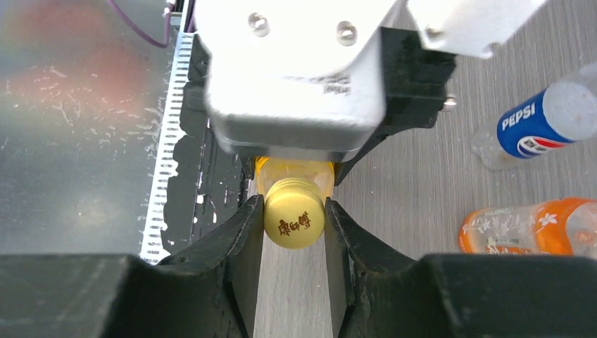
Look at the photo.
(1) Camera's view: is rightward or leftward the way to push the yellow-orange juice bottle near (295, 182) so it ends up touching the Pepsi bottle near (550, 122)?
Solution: rightward
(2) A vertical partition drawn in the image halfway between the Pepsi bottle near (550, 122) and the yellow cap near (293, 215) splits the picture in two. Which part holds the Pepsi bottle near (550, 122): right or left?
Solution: right
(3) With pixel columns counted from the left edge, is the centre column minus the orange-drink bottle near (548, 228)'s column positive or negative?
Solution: negative
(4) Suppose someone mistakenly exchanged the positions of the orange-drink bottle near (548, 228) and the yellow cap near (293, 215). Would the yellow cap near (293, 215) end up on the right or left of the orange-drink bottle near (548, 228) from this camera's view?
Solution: right
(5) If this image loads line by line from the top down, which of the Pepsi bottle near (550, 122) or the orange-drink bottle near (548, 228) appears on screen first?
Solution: the Pepsi bottle
